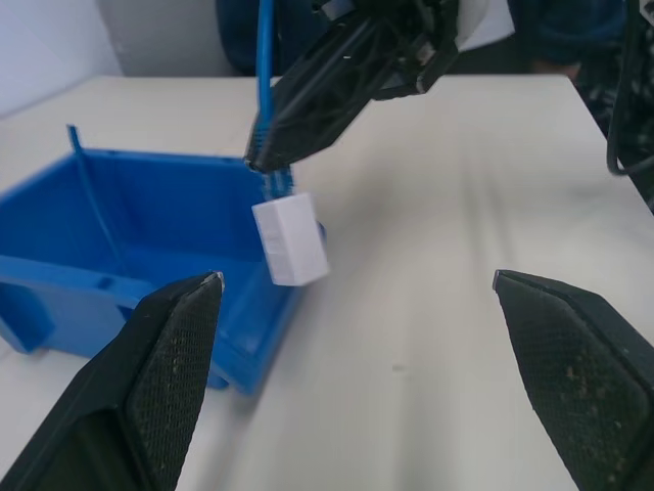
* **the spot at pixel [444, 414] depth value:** 19.1 cm.
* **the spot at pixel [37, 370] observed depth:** 22.7 cm.
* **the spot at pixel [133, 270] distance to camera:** 27.5 cm.
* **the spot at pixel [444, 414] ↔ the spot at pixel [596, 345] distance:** 14.1 cm.
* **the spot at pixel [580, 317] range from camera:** 7.0 cm.
